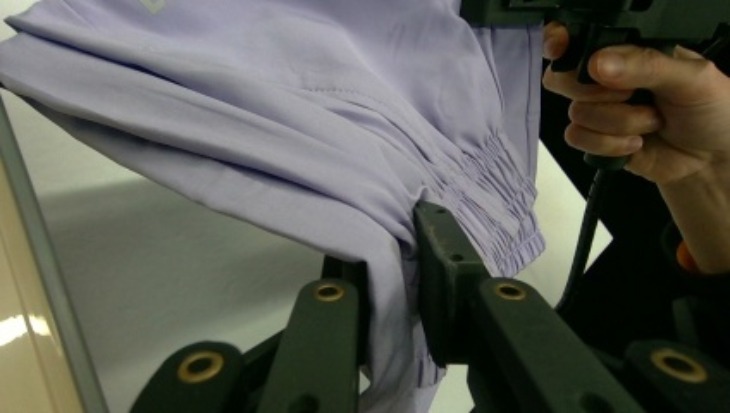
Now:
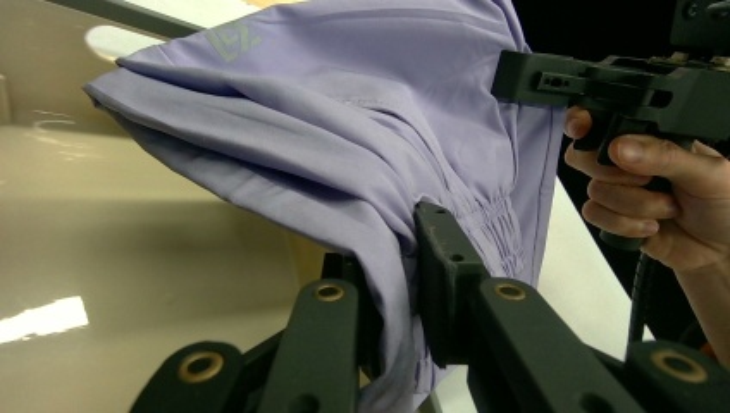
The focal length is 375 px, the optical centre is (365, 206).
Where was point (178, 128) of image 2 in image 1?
moved
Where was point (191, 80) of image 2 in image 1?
moved
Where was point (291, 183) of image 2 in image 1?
moved
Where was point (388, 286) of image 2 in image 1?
moved
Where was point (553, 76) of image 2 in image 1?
moved
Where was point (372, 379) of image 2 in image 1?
moved
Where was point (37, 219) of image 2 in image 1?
out of view
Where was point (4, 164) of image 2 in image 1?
out of view
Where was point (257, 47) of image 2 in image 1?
out of view
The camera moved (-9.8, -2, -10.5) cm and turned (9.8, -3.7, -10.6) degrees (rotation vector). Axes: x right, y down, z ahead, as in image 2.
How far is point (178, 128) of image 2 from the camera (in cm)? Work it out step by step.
Same point in image 1: it moved, so can't triangulate
Depth ≈ 9.1 cm
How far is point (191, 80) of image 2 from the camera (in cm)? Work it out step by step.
Same point in image 1: it moved, so can't triangulate
Depth ≈ 9.9 cm
